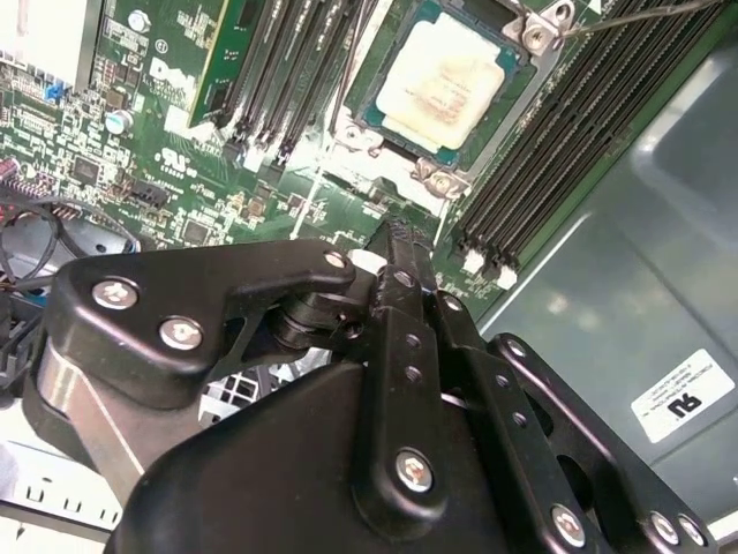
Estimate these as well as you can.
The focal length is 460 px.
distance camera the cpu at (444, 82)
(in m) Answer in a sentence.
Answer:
The depth is 0.186 m.
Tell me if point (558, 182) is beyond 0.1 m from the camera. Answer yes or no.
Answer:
yes
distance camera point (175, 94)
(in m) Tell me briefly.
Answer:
0.201 m or so.
